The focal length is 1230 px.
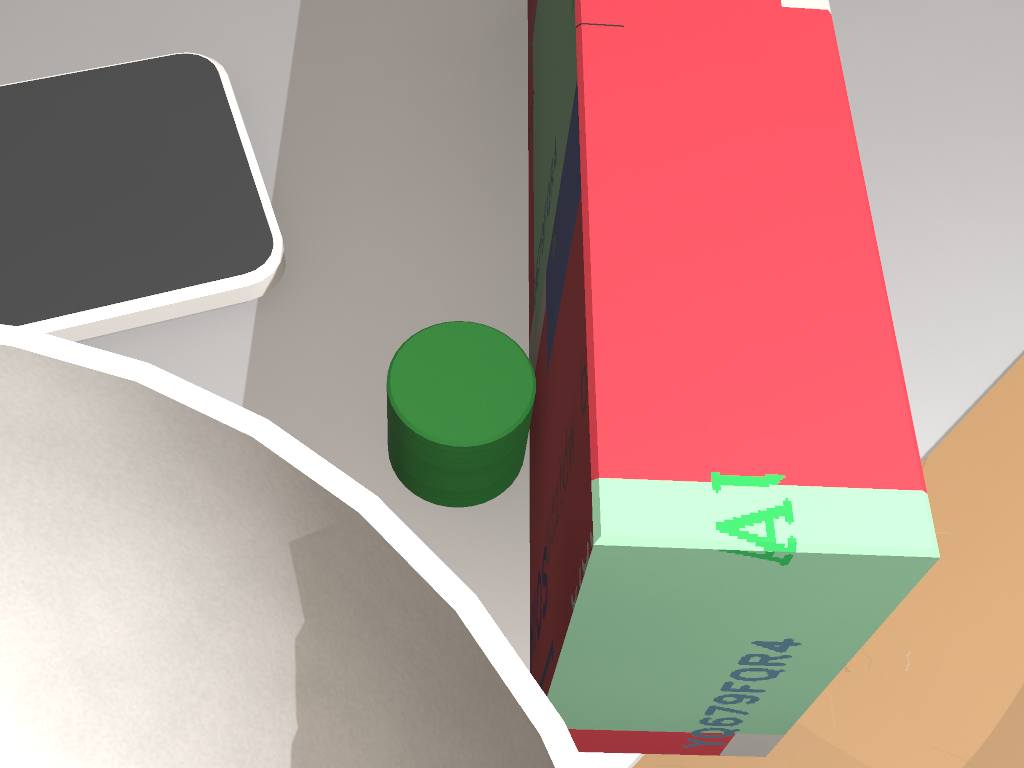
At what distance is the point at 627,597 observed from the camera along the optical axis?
0.505ft

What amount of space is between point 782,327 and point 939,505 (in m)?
0.102

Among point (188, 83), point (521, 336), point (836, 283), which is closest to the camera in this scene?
point (836, 283)

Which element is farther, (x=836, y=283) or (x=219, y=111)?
(x=219, y=111)

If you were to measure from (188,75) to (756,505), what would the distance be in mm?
190

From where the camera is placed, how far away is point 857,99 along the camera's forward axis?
1.001ft

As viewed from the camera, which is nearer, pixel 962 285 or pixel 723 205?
pixel 723 205

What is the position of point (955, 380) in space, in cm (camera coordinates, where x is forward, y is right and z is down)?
(26.1, 9.4, -0.1)

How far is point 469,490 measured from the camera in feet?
0.754

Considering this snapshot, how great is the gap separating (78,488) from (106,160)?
117mm

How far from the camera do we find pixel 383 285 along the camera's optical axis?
26.3 cm

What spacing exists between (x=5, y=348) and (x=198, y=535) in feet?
0.116

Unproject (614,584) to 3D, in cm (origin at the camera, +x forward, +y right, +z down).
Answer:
(15.0, 1.3, 2.5)

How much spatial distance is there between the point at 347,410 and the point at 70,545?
0.077 m

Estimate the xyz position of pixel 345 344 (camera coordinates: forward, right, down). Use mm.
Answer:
(254, -34, -8)

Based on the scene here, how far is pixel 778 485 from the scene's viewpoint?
14.6cm

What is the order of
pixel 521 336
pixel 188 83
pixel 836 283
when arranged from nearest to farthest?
pixel 836 283
pixel 521 336
pixel 188 83

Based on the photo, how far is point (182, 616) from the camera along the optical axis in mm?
177

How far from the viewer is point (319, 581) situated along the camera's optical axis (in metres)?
0.160

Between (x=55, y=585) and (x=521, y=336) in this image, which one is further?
(x=521, y=336)

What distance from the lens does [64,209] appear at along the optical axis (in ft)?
0.844

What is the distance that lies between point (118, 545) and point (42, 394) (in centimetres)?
2.7

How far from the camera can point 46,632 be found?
184 mm
